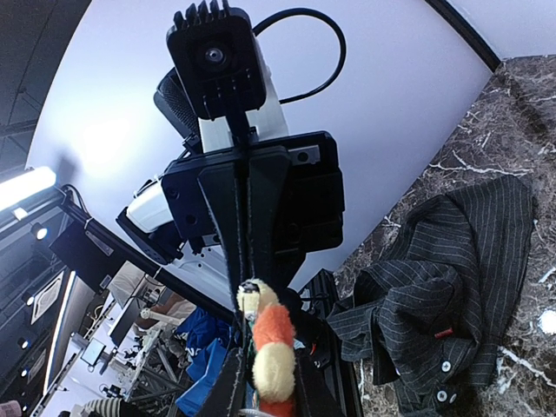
TCP correction for the plush toy at 257,300 (centimetres; positive means right and down)	(-0.5, -1.8)
the garment at 427,312 approach depth from fingertips (centimetres)	13.7
tool tip to the plush toy at 257,300 along axis (centimetres)	1.2
